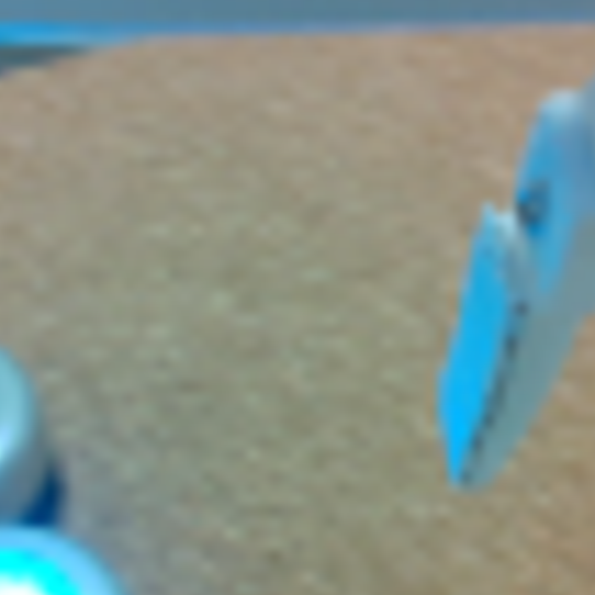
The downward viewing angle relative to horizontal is 41°.
